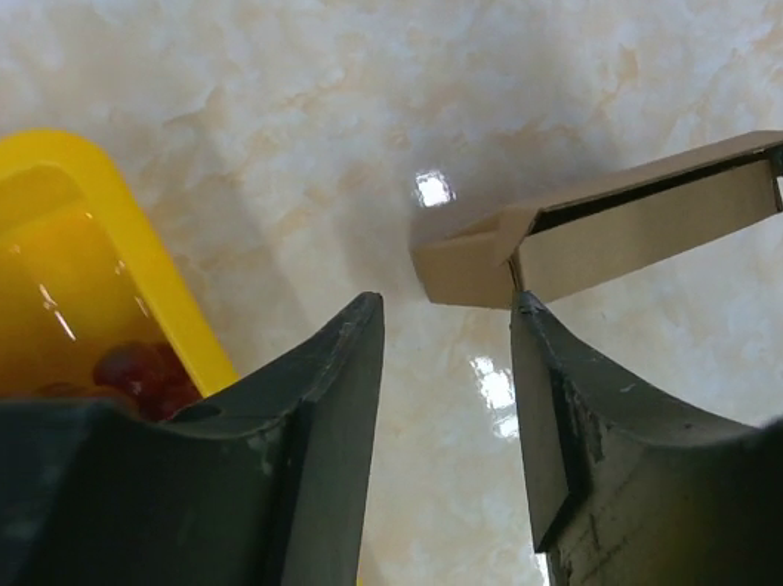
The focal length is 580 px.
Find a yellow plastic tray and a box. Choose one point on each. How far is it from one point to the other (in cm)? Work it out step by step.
Yellow plastic tray: at (70, 275), depth ≈ 21.7 cm
Box: at (557, 244), depth ≈ 19.1 cm
Gap across the image ≈ 17.9 cm
Depth gap = 21.7 - 19.1 = 2.6 cm
Total distance = √(gap across the image² + depth gap²) = √(17.9² + 2.6²) = 18.1 cm
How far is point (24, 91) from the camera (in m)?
0.215
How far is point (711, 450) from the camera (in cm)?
4.2
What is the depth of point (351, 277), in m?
0.257
